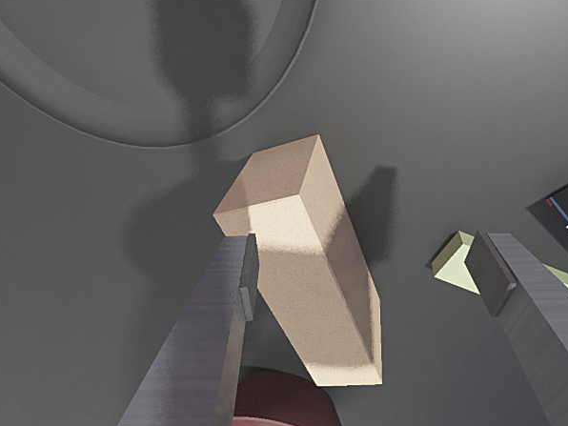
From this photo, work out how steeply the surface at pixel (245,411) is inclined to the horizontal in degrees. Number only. 72
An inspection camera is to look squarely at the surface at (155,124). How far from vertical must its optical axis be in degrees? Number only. 27
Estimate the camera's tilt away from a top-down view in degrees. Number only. 38
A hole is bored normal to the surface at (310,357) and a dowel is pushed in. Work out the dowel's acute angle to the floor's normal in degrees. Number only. 0
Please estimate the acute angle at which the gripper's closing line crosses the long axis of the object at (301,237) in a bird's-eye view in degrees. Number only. 69
